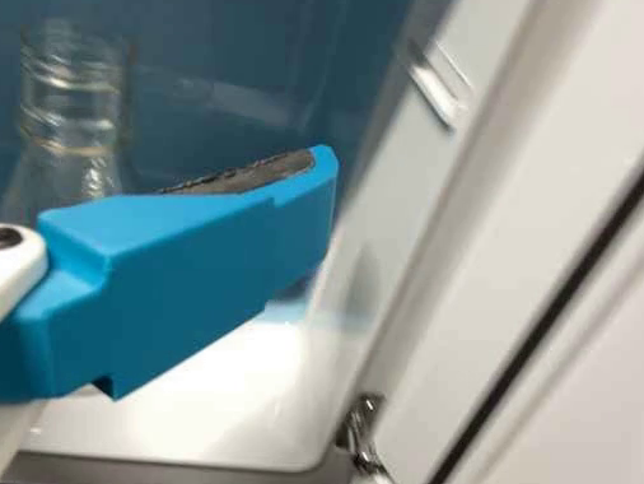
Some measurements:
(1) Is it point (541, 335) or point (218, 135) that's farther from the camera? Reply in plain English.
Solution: Point (218, 135), I'd say.
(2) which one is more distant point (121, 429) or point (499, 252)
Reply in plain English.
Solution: Point (121, 429) is farther.
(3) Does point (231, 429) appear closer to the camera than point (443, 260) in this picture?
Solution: Nope
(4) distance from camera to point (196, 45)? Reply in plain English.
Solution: Roughly 31.5cm.
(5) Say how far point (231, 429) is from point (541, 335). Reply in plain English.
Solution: Approximately 14.4cm.
